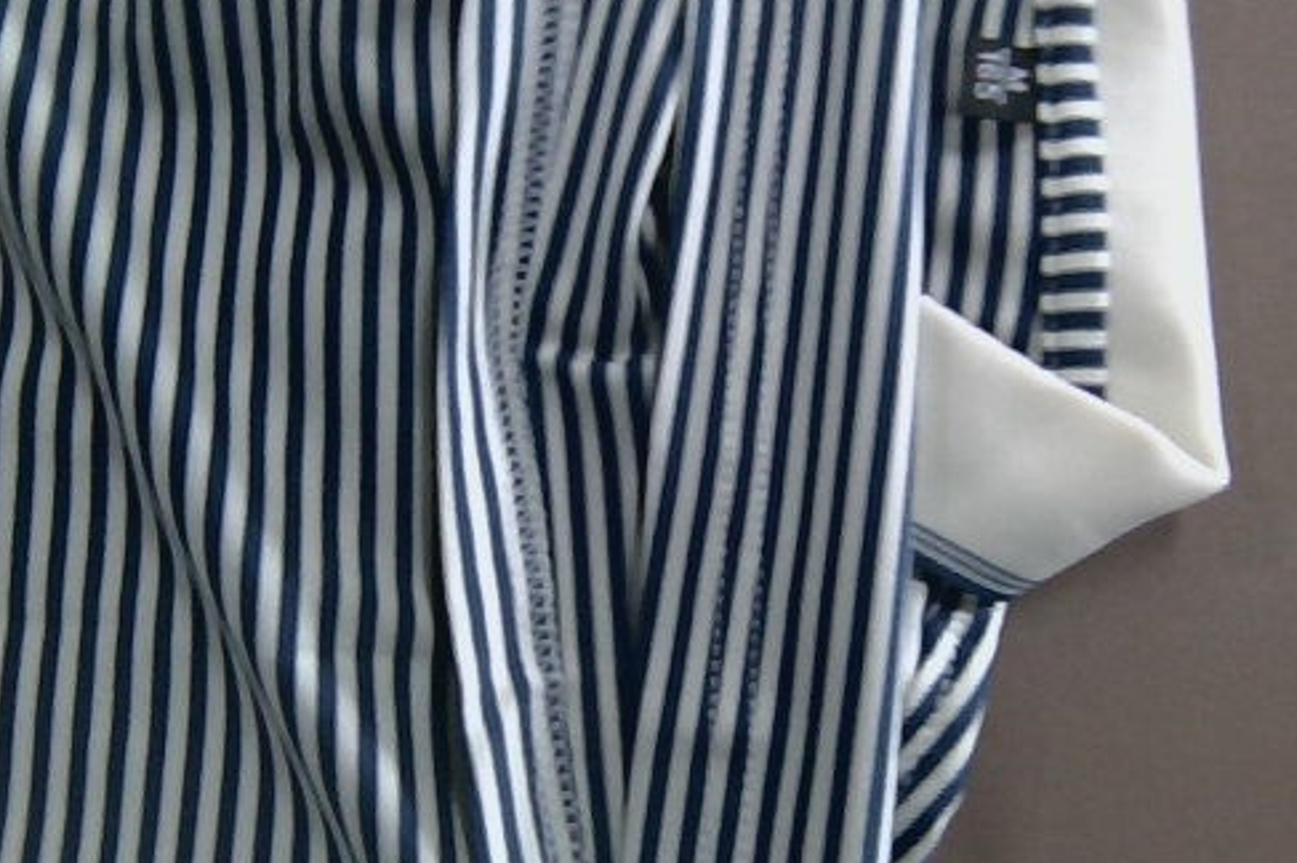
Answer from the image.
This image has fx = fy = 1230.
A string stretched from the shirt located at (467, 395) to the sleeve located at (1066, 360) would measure 0.102 meters.
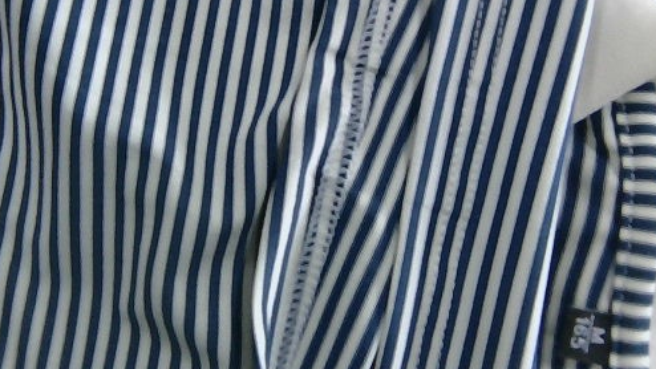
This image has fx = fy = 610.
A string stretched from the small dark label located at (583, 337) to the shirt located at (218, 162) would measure 0.109 meters.
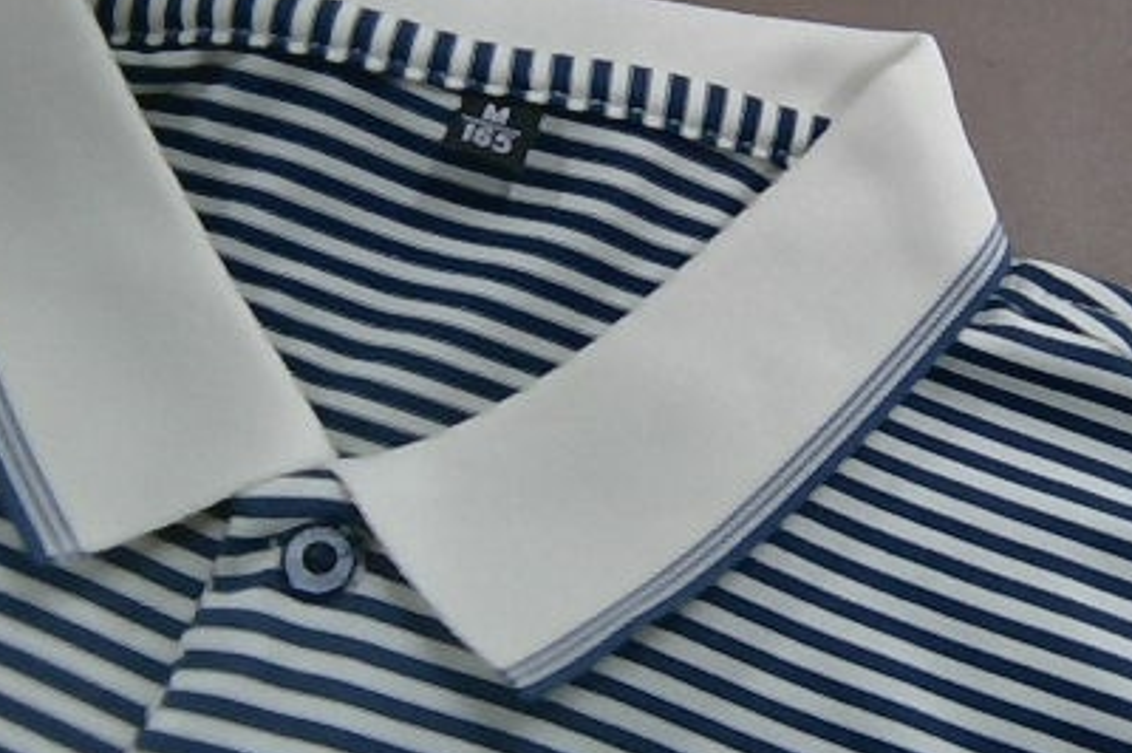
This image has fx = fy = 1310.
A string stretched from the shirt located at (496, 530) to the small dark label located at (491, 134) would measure 0.067 meters.
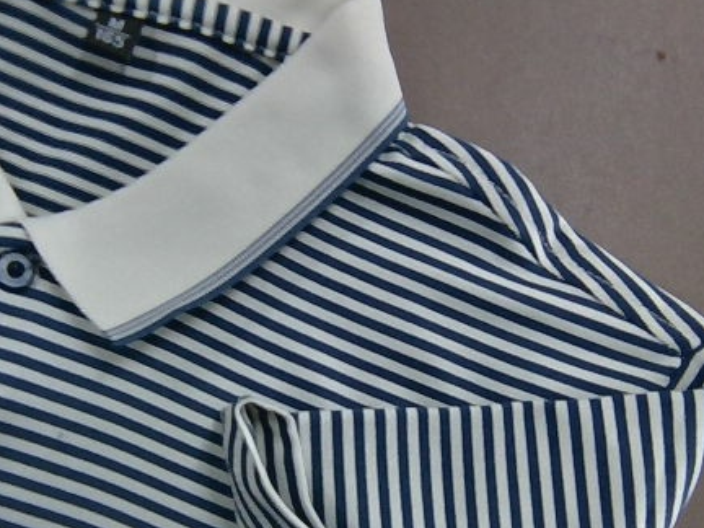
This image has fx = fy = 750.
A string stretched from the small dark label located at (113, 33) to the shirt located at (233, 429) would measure 0.121 meters.
